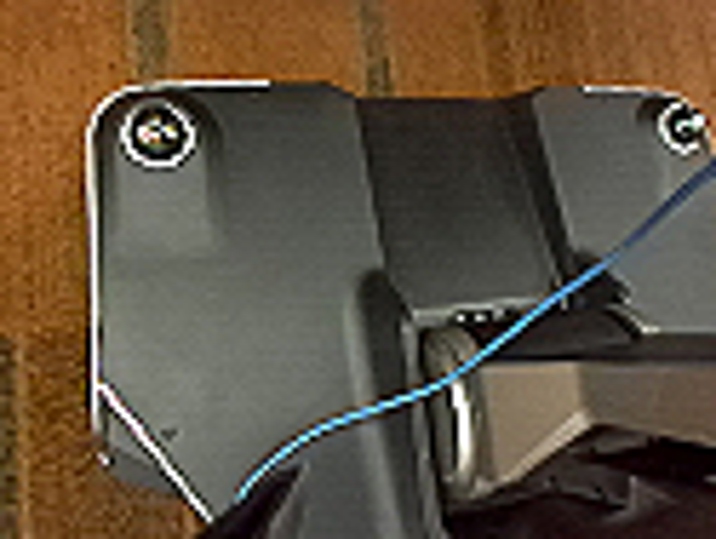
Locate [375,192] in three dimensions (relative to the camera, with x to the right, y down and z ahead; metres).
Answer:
(0.017, -0.075, 0.500)

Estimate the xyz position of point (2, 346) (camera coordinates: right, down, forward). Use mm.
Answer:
(-422, 92, 639)

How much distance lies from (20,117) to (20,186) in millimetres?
89

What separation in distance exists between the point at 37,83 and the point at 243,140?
0.406 meters

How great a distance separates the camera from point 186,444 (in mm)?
393

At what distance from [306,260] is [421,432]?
16.6cm

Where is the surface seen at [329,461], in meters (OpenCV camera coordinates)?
(-0.022, 0.147, 0.400)

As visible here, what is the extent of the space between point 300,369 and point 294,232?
0.114 metres

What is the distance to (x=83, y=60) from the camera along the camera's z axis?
694 millimetres

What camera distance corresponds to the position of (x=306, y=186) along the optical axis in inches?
17.76

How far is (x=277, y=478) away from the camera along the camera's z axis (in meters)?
0.117

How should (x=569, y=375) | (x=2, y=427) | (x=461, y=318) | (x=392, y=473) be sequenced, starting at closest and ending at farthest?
(x=569, y=375) < (x=392, y=473) < (x=461, y=318) < (x=2, y=427)

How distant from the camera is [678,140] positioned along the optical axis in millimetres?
550

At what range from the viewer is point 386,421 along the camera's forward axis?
40.9 centimetres

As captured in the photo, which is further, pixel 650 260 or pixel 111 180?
pixel 650 260

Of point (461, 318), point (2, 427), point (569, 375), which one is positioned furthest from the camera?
point (2, 427)

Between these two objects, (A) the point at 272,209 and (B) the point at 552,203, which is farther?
(B) the point at 552,203

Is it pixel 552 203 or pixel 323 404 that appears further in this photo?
pixel 552 203

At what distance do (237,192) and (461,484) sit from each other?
287 mm

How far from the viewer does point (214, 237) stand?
431mm

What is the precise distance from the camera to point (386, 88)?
2.660ft

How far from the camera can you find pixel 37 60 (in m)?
0.687

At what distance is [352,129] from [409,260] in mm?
131
